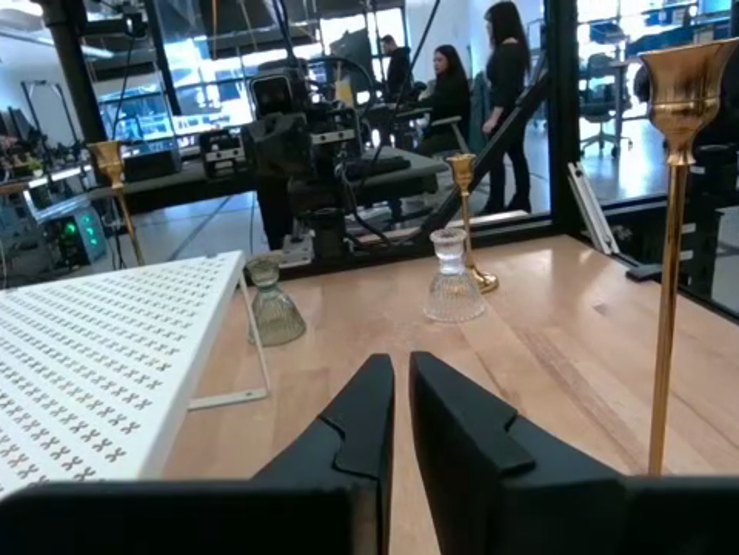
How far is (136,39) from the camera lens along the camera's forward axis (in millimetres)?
1108

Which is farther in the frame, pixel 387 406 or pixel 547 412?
pixel 547 412

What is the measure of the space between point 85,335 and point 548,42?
0.676m

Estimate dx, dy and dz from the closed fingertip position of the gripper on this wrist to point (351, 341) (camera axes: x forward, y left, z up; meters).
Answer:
(0.428, 0.025, -0.049)

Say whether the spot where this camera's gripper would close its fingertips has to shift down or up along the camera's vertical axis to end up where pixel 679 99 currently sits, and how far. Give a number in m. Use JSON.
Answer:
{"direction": "up", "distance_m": 0.088}

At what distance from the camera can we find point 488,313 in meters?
0.553

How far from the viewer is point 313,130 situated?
1.874 feet

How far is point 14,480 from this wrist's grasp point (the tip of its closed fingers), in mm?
151

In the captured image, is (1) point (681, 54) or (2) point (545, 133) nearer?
(1) point (681, 54)

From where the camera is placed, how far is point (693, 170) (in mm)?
803

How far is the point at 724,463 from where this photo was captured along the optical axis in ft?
1.025

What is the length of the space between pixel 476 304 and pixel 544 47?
1.288 ft

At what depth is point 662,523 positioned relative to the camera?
0.118 ft

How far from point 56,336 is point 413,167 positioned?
37.56 inches

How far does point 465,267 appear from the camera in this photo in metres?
0.564

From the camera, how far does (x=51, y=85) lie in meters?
4.640

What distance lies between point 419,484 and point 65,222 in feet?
15.708

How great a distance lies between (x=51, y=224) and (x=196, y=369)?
479.3 centimetres

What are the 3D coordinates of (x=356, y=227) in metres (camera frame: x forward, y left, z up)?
(0.835, 0.023, 0.083)

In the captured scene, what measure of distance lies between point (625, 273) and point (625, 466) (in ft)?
1.104

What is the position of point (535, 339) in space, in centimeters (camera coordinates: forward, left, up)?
(48.5, -15.8, -6.0)

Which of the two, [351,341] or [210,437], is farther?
[351,341]

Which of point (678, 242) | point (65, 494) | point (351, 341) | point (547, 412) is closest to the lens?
point (65, 494)

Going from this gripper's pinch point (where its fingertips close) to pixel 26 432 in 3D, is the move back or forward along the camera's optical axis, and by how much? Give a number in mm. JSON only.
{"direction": "forward", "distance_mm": 87}

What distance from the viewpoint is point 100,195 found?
1009 mm

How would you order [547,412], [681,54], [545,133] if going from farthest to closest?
[545,133] > [547,412] > [681,54]

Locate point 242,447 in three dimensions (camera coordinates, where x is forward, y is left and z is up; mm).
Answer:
(388, 101, -135)
